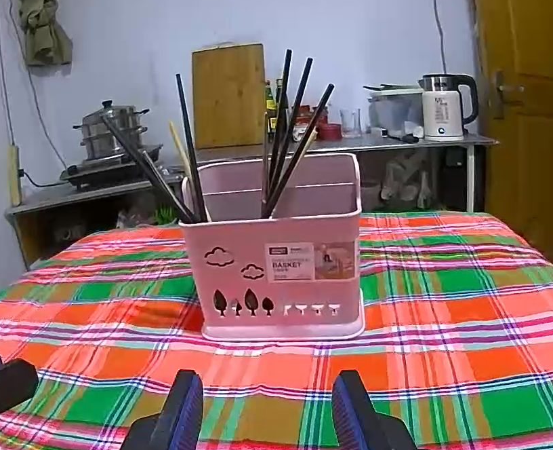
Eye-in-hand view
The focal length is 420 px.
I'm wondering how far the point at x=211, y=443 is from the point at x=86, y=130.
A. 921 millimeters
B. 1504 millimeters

B

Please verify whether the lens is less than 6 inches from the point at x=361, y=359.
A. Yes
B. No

B

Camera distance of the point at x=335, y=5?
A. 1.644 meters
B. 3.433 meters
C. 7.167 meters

A

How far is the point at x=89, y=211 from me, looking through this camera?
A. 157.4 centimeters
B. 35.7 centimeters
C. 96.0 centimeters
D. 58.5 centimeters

A

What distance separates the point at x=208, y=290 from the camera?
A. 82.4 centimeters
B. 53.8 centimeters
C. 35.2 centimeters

C

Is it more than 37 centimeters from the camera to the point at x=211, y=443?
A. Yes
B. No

B

